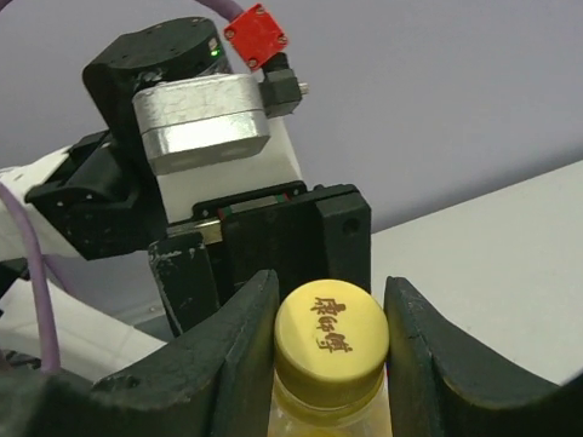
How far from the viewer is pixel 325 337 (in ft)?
0.413

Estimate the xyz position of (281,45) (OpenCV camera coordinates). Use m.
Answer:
(-0.003, -0.065, 0.198)

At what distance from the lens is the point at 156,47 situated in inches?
10.21

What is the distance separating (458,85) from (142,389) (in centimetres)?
73.7

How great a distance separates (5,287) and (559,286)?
652mm

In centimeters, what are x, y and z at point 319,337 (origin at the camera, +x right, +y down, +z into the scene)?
(0.7, 2.8, 12.6)

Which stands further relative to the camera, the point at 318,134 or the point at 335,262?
the point at 318,134

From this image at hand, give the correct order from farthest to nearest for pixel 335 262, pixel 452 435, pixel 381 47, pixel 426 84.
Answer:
pixel 426 84 > pixel 381 47 > pixel 335 262 > pixel 452 435

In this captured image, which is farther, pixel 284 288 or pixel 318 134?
pixel 318 134

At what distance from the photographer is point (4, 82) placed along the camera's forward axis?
594mm

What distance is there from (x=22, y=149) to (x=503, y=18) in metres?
0.628

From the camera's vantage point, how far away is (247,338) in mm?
99

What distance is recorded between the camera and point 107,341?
507mm

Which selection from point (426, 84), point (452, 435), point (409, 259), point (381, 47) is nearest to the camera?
point (452, 435)

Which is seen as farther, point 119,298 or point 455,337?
point 119,298

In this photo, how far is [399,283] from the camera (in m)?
0.133

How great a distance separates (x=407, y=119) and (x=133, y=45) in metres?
0.536

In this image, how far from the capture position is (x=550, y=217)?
784 millimetres

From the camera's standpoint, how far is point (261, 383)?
11.5cm

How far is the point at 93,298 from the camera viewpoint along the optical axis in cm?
81.5

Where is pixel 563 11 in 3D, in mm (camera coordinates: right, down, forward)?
(378, -289, 696)

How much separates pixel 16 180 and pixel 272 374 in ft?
1.001

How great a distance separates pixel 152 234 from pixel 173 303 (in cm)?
11.7
